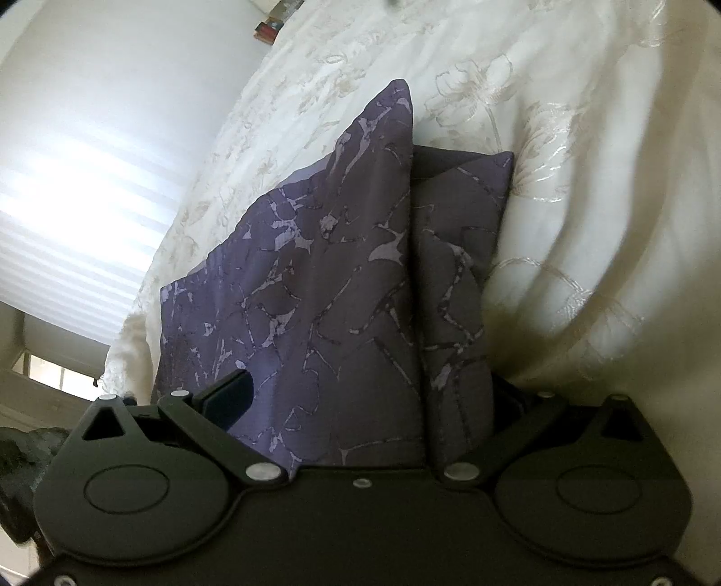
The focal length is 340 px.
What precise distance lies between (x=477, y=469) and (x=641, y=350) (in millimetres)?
76

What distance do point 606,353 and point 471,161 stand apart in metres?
0.098

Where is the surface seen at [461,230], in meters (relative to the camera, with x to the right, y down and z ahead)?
(0.037, -0.028, 0.126)

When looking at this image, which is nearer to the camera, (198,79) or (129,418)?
(129,418)

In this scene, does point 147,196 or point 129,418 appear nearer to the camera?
point 129,418

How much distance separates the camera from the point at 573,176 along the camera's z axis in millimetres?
110

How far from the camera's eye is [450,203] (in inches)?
5.22

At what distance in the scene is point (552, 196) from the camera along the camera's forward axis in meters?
0.116

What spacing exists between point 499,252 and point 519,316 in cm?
2.7

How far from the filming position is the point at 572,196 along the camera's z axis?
0.359ft

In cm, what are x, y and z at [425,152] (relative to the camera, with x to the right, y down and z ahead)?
(2.9, -7.3, 15.2)

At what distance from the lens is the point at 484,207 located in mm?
127

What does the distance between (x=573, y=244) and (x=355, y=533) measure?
0.117 metres

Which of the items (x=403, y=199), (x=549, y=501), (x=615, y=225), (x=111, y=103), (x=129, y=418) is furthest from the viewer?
(x=111, y=103)

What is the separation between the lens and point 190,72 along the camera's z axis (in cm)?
120.1

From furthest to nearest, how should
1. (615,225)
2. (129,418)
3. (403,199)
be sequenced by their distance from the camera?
(403,199) > (615,225) > (129,418)

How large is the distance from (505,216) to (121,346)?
779 millimetres

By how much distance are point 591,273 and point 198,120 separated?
69.95 inches

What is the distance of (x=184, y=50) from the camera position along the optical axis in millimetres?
1121

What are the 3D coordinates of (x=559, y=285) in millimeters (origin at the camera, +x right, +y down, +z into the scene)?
(71, -6, 110)

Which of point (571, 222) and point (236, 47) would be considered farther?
point (236, 47)

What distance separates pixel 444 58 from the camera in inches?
7.98

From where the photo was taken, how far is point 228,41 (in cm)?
119.8
